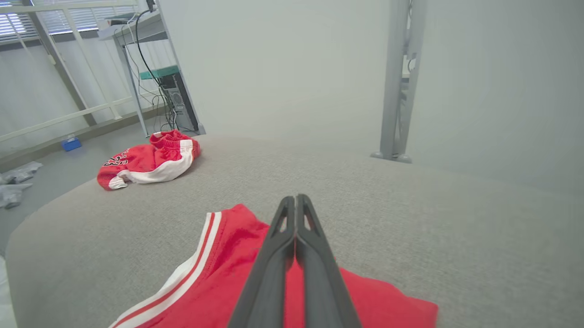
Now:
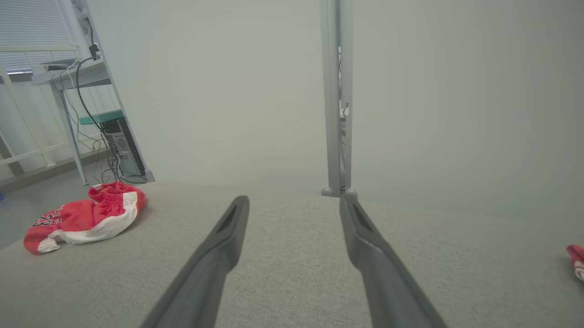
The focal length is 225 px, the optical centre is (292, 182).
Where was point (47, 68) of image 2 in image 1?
[110, 23]
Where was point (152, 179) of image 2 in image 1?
[204, 133]
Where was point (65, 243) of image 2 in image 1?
[131, 182]
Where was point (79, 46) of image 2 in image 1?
[137, 0]
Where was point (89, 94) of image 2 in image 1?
[148, 49]
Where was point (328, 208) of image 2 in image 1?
[381, 170]
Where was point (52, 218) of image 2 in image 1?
[120, 160]
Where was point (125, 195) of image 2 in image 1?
[181, 142]
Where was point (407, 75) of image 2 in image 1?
[497, 19]
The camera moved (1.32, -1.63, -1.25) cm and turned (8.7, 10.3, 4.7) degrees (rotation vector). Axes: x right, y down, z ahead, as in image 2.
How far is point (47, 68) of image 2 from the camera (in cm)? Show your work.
Same point in image 1: (110, 23)
Lens distortion: too large to triangulate
Depth by eye ≈ 115.8 cm
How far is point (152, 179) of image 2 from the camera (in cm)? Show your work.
Same point in image 1: (204, 133)
Lens distortion: small
Corrected for the turn = (204, 133) rotated by (-8.7, -10.3, -4.7) degrees = (153, 175)
Parallax in y = 175 − 179 = -4 px, too small to triangulate
Depth by eye ≈ 112.2 cm
